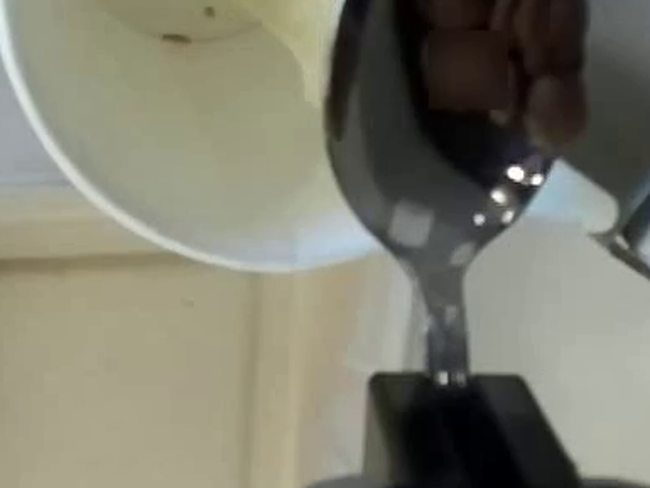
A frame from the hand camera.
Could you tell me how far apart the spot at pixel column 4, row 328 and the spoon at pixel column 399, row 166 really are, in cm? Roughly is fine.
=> Approximately 18 cm.
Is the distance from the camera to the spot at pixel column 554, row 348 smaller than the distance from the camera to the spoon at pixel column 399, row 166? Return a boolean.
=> False
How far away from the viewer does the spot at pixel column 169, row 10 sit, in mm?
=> Approximately 290 mm.
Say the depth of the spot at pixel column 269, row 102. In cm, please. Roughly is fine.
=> Approximately 24 cm.
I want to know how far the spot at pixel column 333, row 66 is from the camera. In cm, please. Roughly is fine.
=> Approximately 16 cm.
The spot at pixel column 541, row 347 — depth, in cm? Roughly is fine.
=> Approximately 36 cm.
